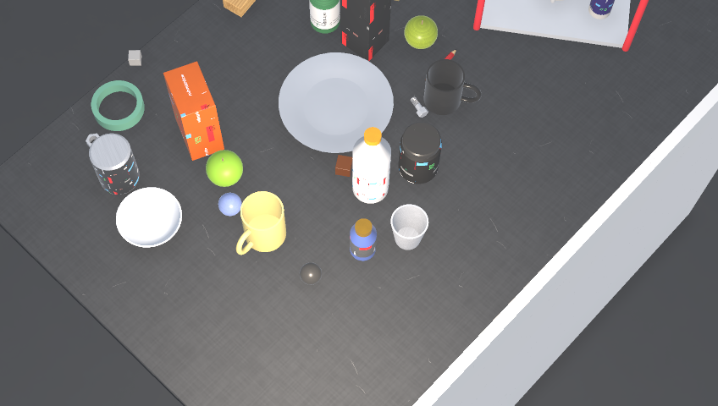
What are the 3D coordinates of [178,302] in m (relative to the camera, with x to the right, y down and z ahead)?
(-0.321, 0.177, 2.133)

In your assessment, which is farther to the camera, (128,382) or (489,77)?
(128,382)

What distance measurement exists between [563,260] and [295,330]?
1.677 ft

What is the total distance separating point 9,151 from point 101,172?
1.15 metres

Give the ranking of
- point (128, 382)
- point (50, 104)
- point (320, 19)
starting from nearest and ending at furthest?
point (320, 19) < point (128, 382) < point (50, 104)

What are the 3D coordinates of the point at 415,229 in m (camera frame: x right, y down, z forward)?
(0.103, 0.049, 2.191)

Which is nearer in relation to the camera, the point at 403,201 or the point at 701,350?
the point at 403,201

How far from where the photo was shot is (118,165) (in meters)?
2.12

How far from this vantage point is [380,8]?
2.22m

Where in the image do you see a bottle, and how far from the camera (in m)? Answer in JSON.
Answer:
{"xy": [362, 239], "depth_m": 2.096}

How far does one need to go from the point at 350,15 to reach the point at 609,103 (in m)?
0.53

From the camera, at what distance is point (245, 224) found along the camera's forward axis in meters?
2.09

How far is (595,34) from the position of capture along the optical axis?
7.744 feet

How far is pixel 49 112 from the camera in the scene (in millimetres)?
3233

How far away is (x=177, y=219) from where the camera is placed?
218.0 cm

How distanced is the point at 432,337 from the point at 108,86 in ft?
2.56

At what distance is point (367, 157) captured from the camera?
2.07m

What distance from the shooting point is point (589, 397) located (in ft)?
9.58
